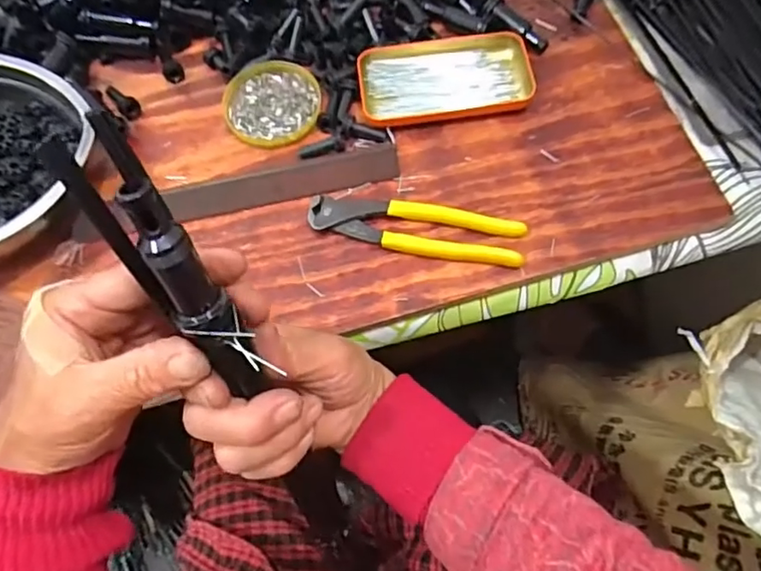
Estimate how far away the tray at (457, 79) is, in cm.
48.8
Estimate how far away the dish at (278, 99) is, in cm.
49.5
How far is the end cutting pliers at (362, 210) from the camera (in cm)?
43.6
